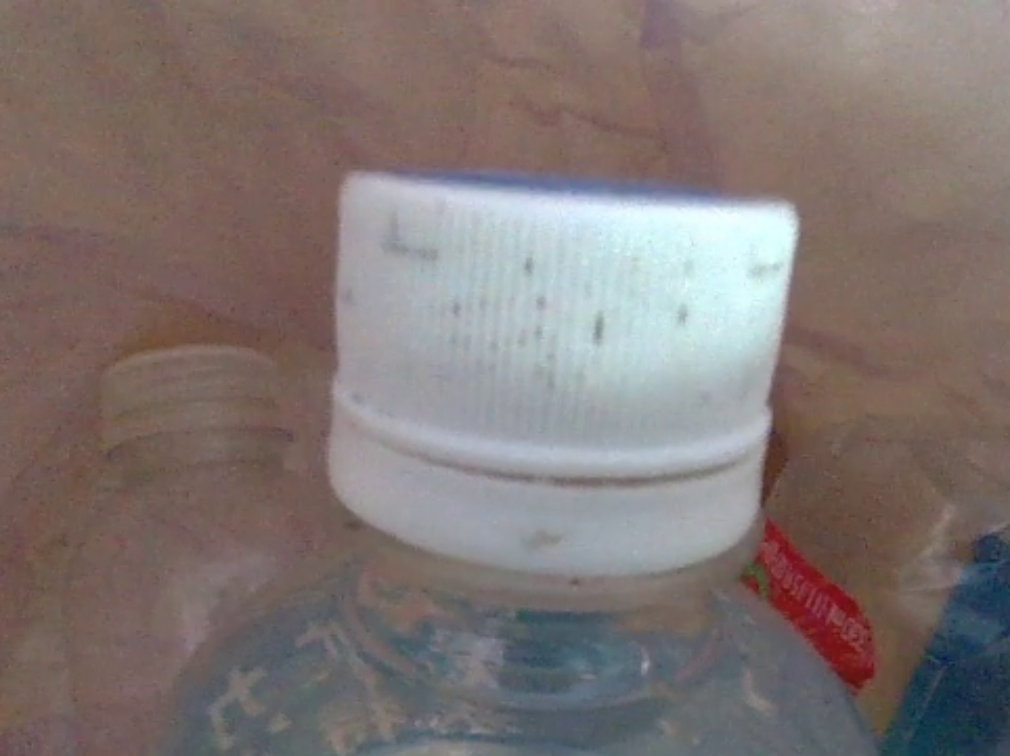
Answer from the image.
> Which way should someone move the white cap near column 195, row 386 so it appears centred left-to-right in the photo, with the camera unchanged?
right
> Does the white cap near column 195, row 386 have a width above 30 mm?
no
